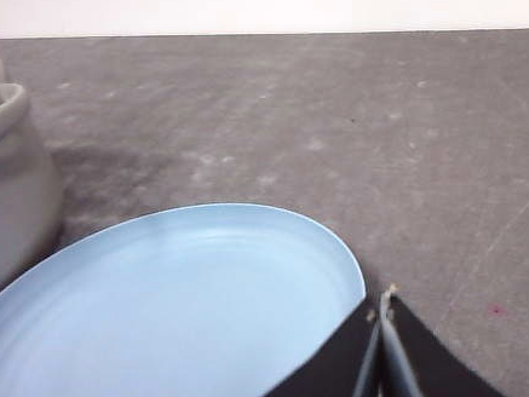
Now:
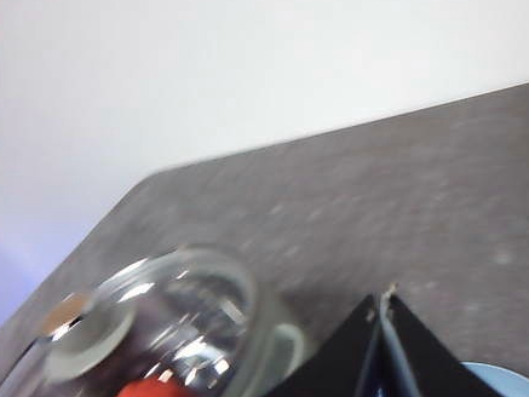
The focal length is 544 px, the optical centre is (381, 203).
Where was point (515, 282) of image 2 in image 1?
[324, 165]
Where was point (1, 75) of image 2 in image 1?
out of view
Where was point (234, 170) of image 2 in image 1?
[25, 50]
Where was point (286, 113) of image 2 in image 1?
[109, 2]
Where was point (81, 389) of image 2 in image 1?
out of view
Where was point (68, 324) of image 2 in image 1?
out of view
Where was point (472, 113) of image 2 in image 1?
[319, 44]
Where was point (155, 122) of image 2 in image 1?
out of view
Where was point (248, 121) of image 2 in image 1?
[60, 1]
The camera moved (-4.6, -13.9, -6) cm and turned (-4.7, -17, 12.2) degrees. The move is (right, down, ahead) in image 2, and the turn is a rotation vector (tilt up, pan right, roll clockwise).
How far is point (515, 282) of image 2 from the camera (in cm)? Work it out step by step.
In image 1: (324, 165)
Lens distortion: small
Without the rotation = (324, 165) rotated by (4.7, 17, -12.2) degrees = (474, 115)
Shift in y = 115 - 282 = -167 px
Pixels from centre = 115 - 203 = -88 px
Depth = (focal length * move down - pixels from centre * move ahead) / shift = (544 * (-13.9) - (-88) * (-6)) / (-167) = (-7561.6 - 528) / (-167) = -8089.6 / (-167) = 48.4 cm
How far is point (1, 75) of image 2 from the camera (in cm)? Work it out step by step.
In image 1: out of view, so can't triangulate
Depth ≈ 98.8 cm
